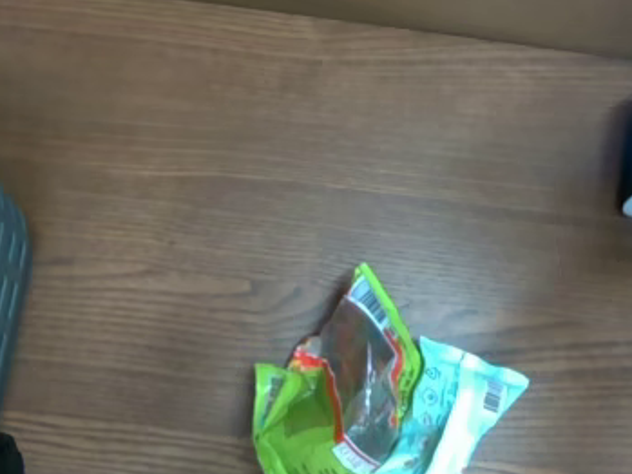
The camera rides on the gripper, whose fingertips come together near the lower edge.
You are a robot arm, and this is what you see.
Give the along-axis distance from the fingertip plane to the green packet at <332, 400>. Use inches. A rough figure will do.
10

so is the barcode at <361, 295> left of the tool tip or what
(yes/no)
no

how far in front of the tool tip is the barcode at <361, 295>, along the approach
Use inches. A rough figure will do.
12

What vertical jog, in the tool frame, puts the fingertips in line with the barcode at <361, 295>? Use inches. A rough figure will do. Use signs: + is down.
6

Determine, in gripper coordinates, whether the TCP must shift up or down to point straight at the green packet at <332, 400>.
down

